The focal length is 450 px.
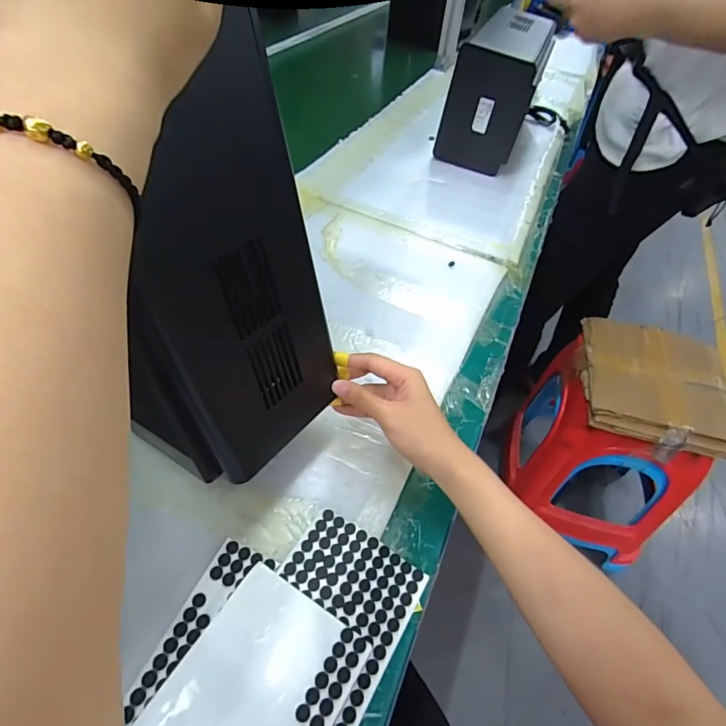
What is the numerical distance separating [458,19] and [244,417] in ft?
4.429

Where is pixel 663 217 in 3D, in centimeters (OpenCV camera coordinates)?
(59.5, -28.7, 88.4)

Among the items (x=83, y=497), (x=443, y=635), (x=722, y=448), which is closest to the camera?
(x=83, y=497)

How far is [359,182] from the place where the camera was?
807 mm

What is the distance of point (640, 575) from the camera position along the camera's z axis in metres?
1.090

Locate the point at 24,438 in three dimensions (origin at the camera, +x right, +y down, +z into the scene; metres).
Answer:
(-0.073, 0.016, 0.099)

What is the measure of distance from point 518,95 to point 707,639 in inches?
48.72

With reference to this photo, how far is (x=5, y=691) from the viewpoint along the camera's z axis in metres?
0.081

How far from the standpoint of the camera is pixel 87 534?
0.104 meters

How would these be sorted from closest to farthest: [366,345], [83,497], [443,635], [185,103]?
[83,497] → [185,103] → [366,345] → [443,635]

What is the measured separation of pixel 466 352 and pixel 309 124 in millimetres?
1179

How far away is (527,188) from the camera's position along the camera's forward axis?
33.90 inches

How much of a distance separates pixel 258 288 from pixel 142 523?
230 mm

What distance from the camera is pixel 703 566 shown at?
3.622 feet

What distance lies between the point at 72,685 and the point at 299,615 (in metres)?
0.273

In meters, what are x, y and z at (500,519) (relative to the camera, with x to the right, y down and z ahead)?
(0.108, 0.123, 0.349)

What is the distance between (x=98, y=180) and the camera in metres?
0.141

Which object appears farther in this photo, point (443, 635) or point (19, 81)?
point (443, 635)

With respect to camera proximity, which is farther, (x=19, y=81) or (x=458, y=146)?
(x=458, y=146)

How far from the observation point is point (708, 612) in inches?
40.62

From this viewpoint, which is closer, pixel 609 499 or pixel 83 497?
pixel 83 497

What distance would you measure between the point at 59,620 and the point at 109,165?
126 mm

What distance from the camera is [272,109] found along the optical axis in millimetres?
277
